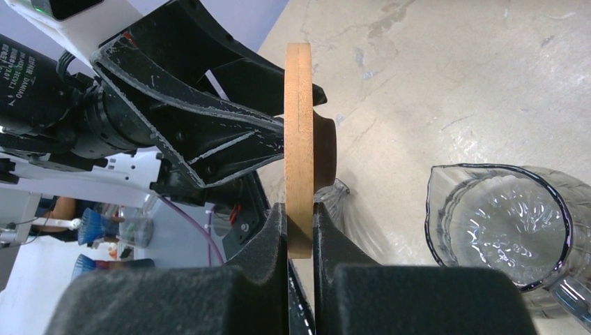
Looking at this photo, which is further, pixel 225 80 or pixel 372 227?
pixel 372 227

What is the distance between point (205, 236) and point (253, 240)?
54.9cm

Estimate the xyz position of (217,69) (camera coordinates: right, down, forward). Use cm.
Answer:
(-5.9, -7.1, 21.0)

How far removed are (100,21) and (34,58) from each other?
0.07m

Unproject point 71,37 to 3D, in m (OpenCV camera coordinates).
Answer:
(-0.114, -0.067, 0.149)

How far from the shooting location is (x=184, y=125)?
7.26 inches

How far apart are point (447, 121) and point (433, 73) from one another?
62mm

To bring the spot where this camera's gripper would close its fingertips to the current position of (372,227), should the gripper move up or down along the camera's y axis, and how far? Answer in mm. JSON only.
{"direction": "down", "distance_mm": 38}

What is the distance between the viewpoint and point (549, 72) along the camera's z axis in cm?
25.2

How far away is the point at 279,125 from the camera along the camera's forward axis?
0.580ft

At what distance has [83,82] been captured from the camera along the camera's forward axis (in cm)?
22.1

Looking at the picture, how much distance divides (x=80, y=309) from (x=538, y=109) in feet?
1.05

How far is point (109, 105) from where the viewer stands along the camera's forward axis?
206 mm

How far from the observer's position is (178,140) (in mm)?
185

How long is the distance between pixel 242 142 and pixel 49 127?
14.3 cm

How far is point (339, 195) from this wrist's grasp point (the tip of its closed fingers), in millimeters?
240

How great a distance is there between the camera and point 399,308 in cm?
3.1

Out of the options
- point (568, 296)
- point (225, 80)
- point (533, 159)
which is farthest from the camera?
point (533, 159)

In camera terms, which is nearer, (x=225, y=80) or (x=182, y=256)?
(x=225, y=80)

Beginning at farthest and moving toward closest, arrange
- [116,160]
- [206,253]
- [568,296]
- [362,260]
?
[206,253] → [116,160] → [568,296] → [362,260]

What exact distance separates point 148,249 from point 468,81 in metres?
0.90

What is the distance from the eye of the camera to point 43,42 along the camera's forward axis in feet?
1.77

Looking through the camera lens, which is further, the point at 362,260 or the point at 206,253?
the point at 206,253

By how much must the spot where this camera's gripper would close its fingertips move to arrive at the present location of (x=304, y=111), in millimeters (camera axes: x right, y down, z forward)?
(3, -50, -29)

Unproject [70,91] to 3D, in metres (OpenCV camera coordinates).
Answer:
(-0.163, -0.057, 0.212)

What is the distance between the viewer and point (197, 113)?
0.17 m

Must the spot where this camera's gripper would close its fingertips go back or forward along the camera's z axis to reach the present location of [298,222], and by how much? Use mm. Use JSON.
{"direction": "back", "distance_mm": 37}
